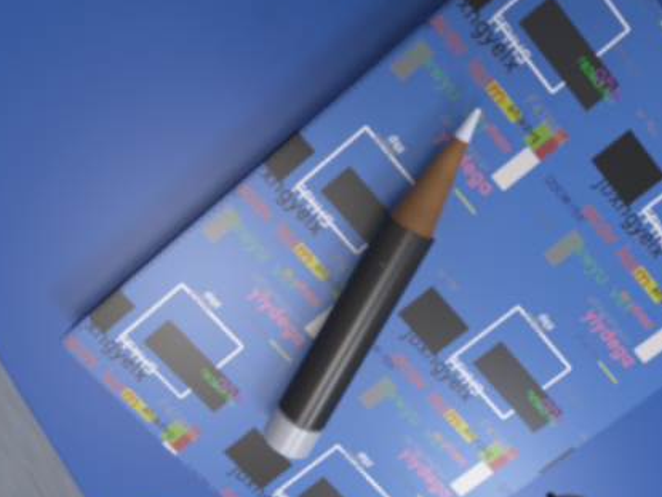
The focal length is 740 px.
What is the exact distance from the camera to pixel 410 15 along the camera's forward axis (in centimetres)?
21.1

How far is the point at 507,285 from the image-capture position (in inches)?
8.66

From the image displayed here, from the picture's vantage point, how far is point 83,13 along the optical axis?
0.209m

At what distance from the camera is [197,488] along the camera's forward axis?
25.3 centimetres

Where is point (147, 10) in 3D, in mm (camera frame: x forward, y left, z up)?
(209, 52, 68)

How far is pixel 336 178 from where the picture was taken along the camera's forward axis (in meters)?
0.210

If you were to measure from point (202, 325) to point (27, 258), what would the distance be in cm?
6.0

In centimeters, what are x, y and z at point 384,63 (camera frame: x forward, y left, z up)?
(20.1, -1.5, 5.0)

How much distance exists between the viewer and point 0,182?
0.222 m

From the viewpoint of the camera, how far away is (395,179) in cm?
21.0

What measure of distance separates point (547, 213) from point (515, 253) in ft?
0.048

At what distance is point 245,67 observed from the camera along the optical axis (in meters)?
0.214
